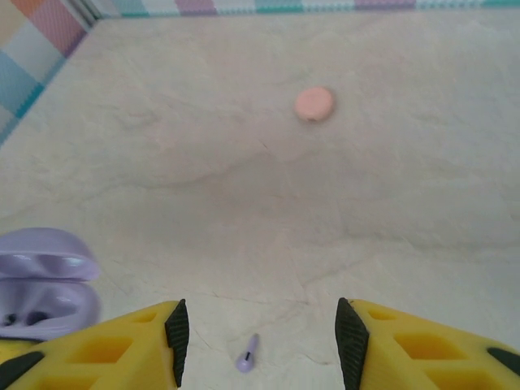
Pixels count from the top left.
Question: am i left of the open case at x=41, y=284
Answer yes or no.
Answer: No.

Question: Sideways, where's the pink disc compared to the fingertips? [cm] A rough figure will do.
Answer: 7 cm to the right.

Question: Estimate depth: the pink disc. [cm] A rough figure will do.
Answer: 40 cm.

